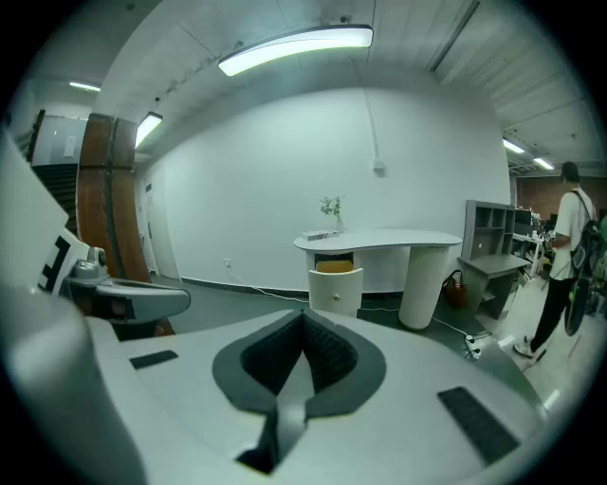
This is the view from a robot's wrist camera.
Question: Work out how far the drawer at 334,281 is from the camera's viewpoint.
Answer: Approximately 0.593m.

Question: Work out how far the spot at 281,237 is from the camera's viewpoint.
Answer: Approximately 1.426m.

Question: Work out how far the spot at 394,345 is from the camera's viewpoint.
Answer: Approximately 0.055m.

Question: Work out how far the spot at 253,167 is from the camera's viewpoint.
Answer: Approximately 1.326m.

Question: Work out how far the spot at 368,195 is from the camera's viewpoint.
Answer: Approximately 1.157m.

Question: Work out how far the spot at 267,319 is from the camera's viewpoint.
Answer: Approximately 0.090m.

